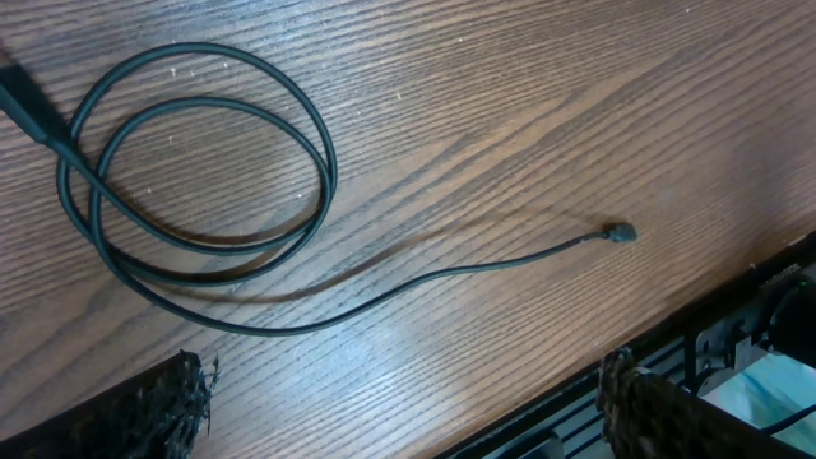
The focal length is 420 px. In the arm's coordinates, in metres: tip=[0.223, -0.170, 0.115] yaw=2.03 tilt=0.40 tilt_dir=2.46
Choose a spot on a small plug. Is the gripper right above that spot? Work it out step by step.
Small plug: pixel (621, 233)
Going straight down, the gripper lands at: (318, 230)
Error right in the picture ≈ 0.200 m
Error up in the picture ≈ -0.022 m
Picture right, in the arm's axes = (cos(yaw), sin(yaw)) = (cos(2.03), sin(2.03)) = (-0.443, 0.896)
Picture up, in the arm's axes = (-sin(yaw), cos(yaw)) = (-0.896, -0.443)
Move = error right × picture right + error up × picture up = 0.200 × (-0.443, 0.896) + (-0.022) × (-0.896, -0.443) = (-0.069, 0.189) m
Goal = tip + move = (0.223, -0.170) + (-0.069, 0.189) = (0.154, 0.019) m
Distance to move = √((-0.069)² + 0.189²) = 0.201 m
Lined up (within 0.02 m)? 0.201 ≥ 0.02, so no
